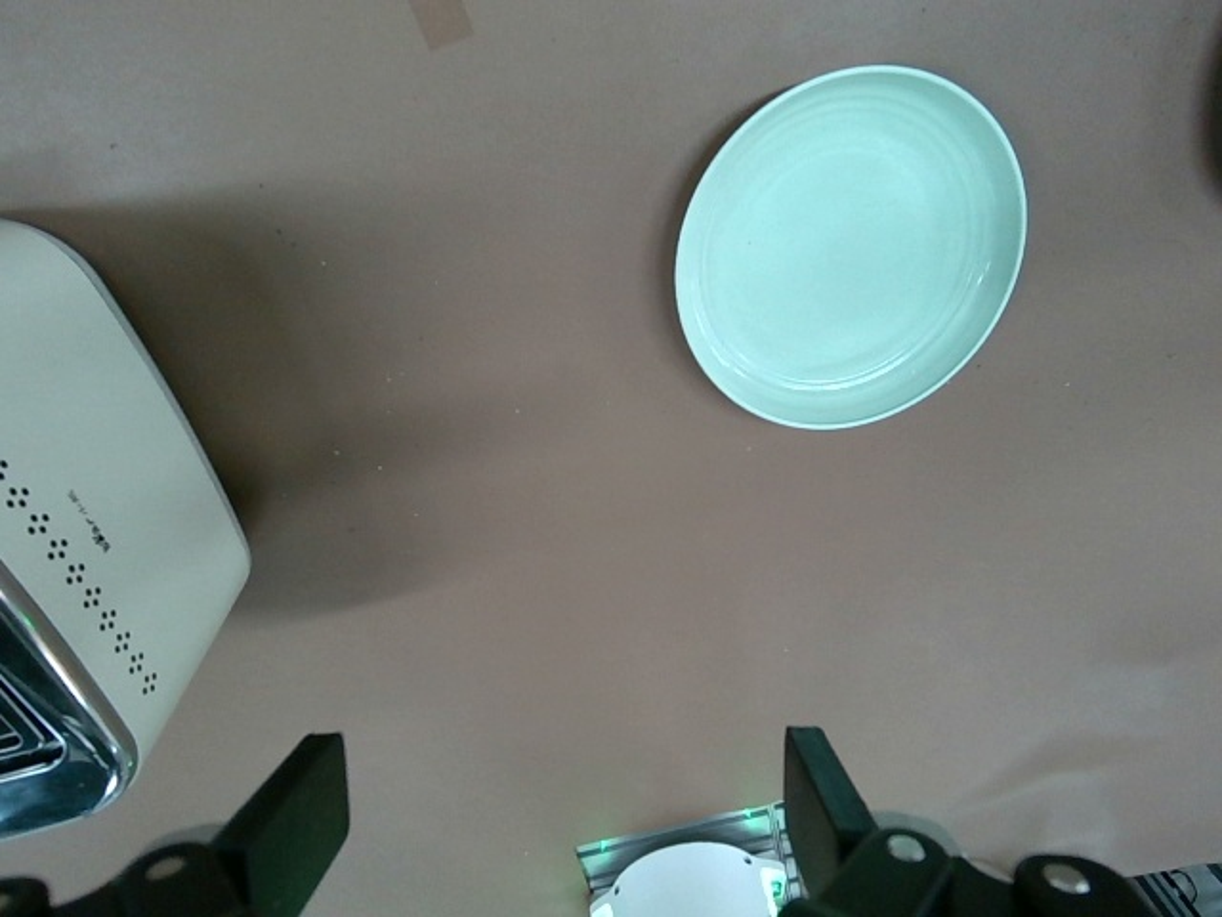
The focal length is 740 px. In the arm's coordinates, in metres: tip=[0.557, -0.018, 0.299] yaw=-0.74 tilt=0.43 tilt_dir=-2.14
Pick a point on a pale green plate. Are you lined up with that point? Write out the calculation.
Pale green plate: pixel (854, 234)
Going straight down, the gripper lands at: (555, 319)
Error right in the image ≈ 0.171 m
Error up in the image ≈ 0.044 m
Image right, in the arm's axes = (cos(yaw), sin(yaw)) = (cos(-0.74), sin(-0.74)) = (0.738, -0.674)
Image up, in the arm's axes = (-sin(yaw), cos(yaw)) = (0.674, 0.738)
Move = error right × image right + error up × image up = 0.171 × (0.738, -0.674) + 0.044 × (0.674, 0.738) = (0.156, -0.083) m
Goal = tip + move = (0.557, -0.018) + (0.156, -0.083) = (0.713, -0.101) m
Length of the move = √(0.156² + (-0.083)²) = 0.177 m
Lined up (within 0.02 m)? 0.177 ≥ 0.02, so no
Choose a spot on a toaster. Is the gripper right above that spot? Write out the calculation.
Toaster: pixel (125, 558)
Going straight down, the gripper lands at: (555, 319)
Error right in the image ≈ -0.205 m
Error up in the image ≈ -0.066 m
Image right, in the arm's axes = (cos(yaw), sin(yaw)) = (cos(-0.74), sin(-0.74)) = (0.738, -0.674)
Image up, in the arm's axes = (-sin(yaw), cos(yaw)) = (0.674, 0.738)
Move = error right × image right + error up × image up = -0.205 × (0.738, -0.674) + (-0.066) × (0.674, 0.738) = (-0.196, 0.089) m
Goal = tip + move = (0.557, -0.018) + (-0.196, 0.089) = (0.361, 0.071) m
Length of the move = √((-0.196)² + 0.089²) = 0.215 m
Lined up (within 0.02 m)? 0.215 ≥ 0.02, so no
